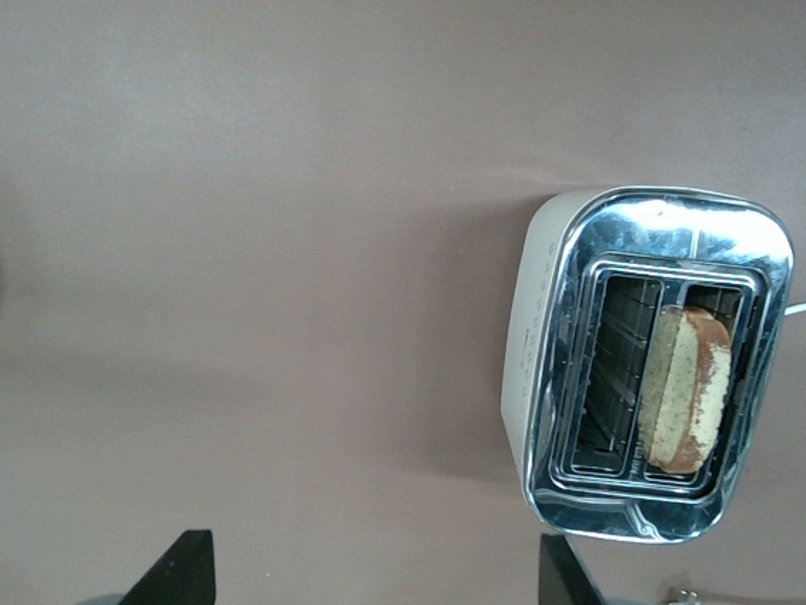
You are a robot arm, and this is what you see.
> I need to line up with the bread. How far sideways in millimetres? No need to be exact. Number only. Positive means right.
176
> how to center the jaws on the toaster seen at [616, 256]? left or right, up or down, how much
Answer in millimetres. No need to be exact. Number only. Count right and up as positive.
138, 94
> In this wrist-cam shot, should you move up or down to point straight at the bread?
up
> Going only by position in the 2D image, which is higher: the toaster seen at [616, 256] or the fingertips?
the toaster seen at [616, 256]
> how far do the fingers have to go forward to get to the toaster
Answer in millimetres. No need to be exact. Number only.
197
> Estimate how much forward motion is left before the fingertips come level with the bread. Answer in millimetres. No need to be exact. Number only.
173
